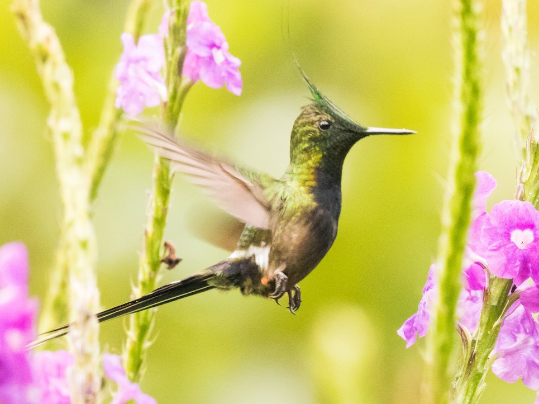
[request] The pink blossom cluster at pixel (194, 63) is how far from the camera, in mm?
[reply] 231 millimeters from the camera.
[request] Find the distance between the hummingbird at pixel (263, 209) and the camera. [mm]
[reply] It's about 287 millimeters away.
[request] depth from camera for pixel (457, 215)
[mm]
[reply] Depth: 167 millimeters.
[request] How much extra depth does pixel (526, 223) have over pixel (463, 52), in mm?
[reply] Something like 48 millimeters.
[request] the depth at pixel (200, 54), in mm?
[reply] The depth is 230 millimeters.
[request] I'm wondering how far the hummingbird at pixel (263, 209) is from the pink blossom cluster at pixel (194, 63). [mm]
[reply] approx 68 millimeters
[request] What is the Euclidean distance between pixel (526, 223) and pixel (463, 52), in mm?
[reply] The distance is about 61 millimeters.
